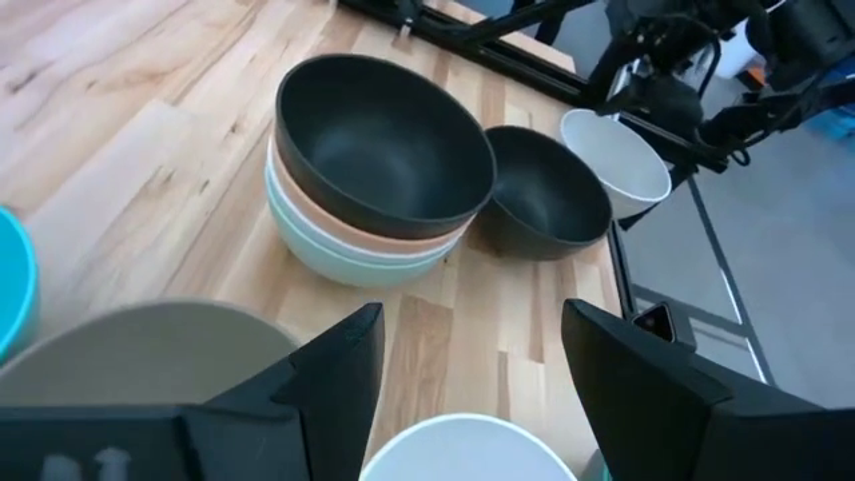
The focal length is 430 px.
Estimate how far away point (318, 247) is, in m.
0.273
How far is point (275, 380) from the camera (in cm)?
6.6
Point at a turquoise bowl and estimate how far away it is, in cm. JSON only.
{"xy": [19, 269], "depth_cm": 21.1}
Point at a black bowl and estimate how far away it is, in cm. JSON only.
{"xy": [384, 146], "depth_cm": 35.0}
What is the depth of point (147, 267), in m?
0.298
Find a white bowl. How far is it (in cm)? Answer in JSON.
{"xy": [628, 166], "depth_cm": 56.2}
